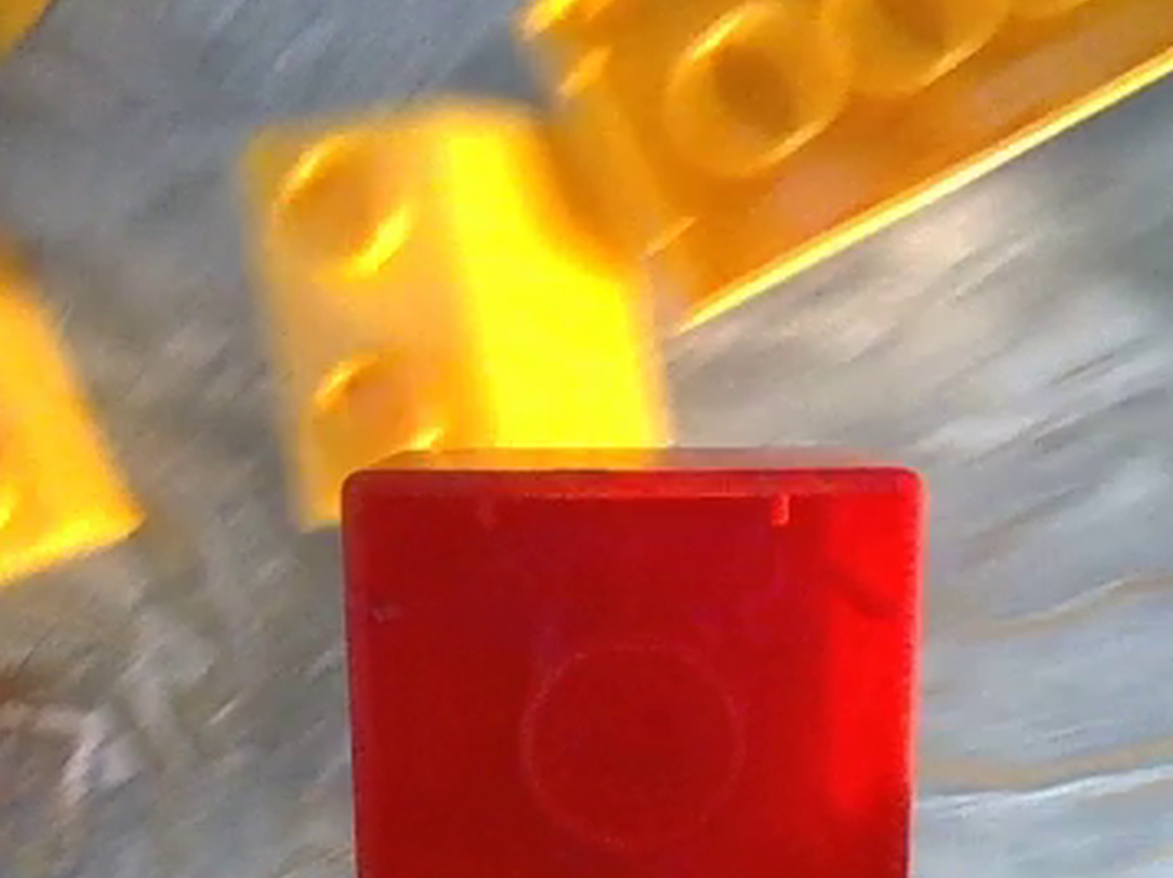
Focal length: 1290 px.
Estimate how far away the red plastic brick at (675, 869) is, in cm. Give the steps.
Actual span: about 2.9 cm
Edge pixels: (359, 869), (905, 869)
Span in pixels = 905 - 359 = 546 px
Depth = focal length * actual span / span in pixels = 1290 * 2.9 / 546 = 6.9 cm
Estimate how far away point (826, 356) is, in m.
0.14
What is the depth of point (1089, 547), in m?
0.14
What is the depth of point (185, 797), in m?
0.13
